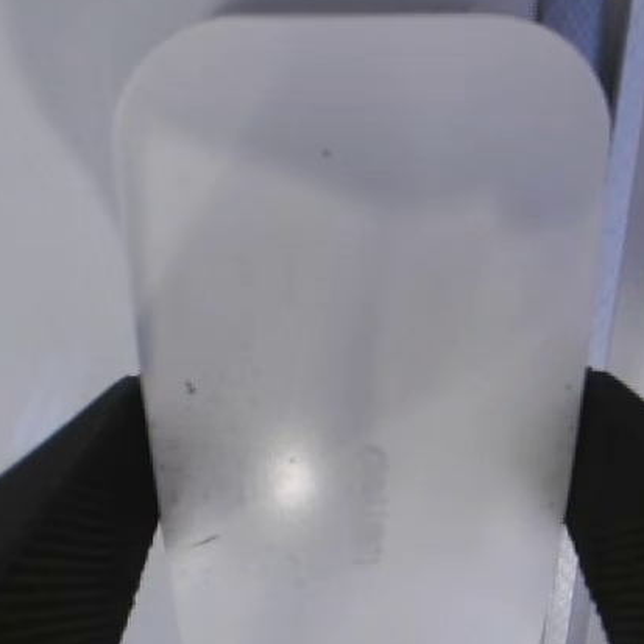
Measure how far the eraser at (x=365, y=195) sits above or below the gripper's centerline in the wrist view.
up by 41 mm

